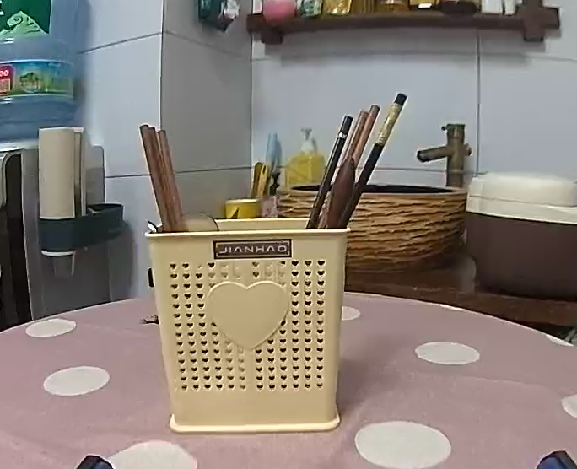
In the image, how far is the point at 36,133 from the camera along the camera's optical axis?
3.193 feet

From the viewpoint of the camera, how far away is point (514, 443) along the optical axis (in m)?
0.340

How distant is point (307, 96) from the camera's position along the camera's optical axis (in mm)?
1327

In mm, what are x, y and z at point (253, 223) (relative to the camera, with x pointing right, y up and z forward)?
(-28, 9, 416)

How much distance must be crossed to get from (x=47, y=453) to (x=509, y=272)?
26.43 inches

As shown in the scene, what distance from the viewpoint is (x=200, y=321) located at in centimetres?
36.2

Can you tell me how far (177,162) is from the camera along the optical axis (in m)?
1.099

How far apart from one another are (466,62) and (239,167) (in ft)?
2.068

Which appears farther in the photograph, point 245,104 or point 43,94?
point 245,104

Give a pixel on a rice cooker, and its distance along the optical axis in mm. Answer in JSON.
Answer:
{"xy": [531, 239], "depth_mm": 709}

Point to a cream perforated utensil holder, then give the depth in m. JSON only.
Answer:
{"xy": [253, 328], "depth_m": 0.363}

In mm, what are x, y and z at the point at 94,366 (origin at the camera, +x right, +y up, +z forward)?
(-206, -133, 507)

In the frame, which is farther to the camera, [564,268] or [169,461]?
[564,268]

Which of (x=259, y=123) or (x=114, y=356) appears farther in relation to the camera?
(x=259, y=123)

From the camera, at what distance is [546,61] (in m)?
1.089

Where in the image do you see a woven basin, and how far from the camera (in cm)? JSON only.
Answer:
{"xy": [384, 223], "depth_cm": 86.5}

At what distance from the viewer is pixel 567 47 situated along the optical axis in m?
1.063

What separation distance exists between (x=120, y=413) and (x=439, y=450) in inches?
10.28

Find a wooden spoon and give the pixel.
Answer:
[341, 187]

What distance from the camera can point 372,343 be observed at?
0.563 m

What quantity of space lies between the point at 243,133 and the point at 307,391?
106.1cm
